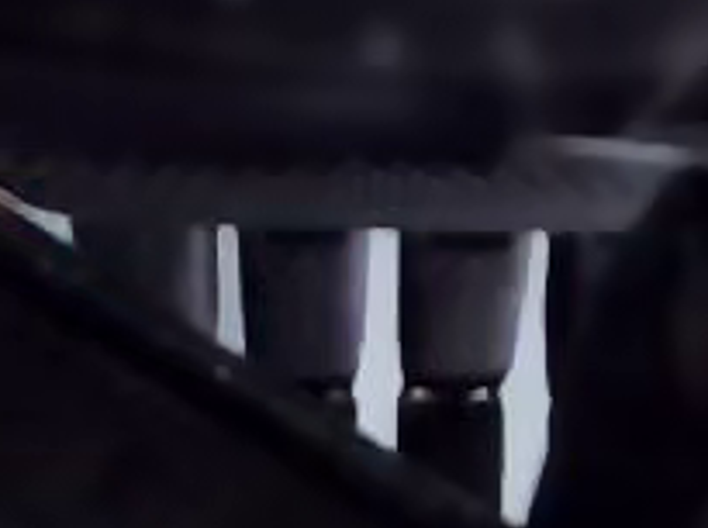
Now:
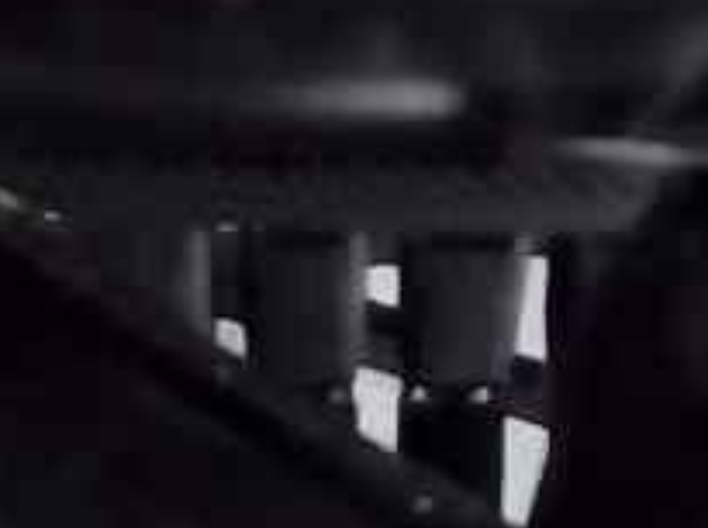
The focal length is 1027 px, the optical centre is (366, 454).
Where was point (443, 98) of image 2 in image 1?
on the gripper
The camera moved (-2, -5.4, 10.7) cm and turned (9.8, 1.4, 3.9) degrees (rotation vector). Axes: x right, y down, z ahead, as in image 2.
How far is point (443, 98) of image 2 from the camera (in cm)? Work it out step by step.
Match in image 1: it moves with the camera, so can't triangulate
Depth ≈ 4.9 cm
